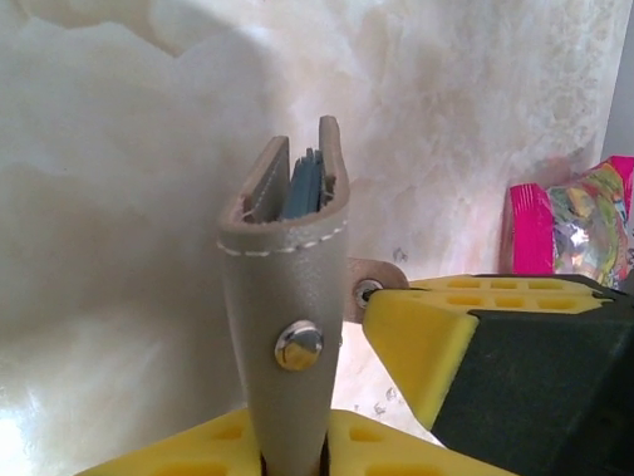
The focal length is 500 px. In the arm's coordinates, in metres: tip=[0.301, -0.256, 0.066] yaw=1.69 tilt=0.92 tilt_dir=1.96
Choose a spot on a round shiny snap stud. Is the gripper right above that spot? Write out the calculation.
Round shiny snap stud: at (299, 344)
Where the gripper would land: (136, 355)
Error right in the picture ≈ -0.021 m, after correcting for the viewing angle (in raw pixels, the point is right of the landing spot)
Error up in the picture ≈ 0.030 m
Picture right, in the arm's axes = (cos(yaw), sin(yaw)) = (cos(1.69), sin(1.69)) = (-0.119, 0.993)
Picture up, in the arm's axes = (-sin(yaw), cos(yaw)) = (-0.993, -0.119)
Move = error right * picture right + error up * picture up = -0.021 * (-0.119, 0.993) + 0.030 * (-0.993, -0.119) = (-0.027, -0.024) m
Goal = tip + move = (0.301, -0.256) + (-0.027, -0.024) = (0.274, -0.280) m
Distance to move = sqrt((-0.027)^2 + (-0.024)^2) = 0.036 m
Lined up (within 0.02 m)? 0.036 >= 0.02, so no
